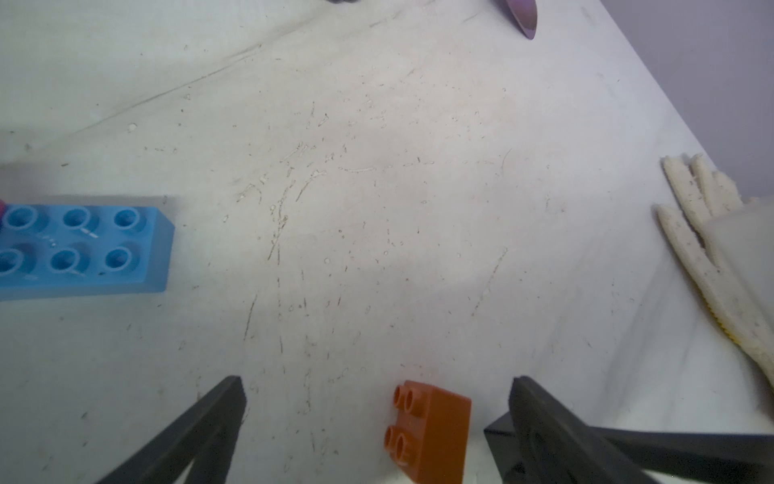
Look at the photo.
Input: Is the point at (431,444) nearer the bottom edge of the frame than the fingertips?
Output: Yes.
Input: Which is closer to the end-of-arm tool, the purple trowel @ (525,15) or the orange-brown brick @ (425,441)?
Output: The orange-brown brick.
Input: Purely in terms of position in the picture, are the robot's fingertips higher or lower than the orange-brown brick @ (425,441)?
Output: Higher.
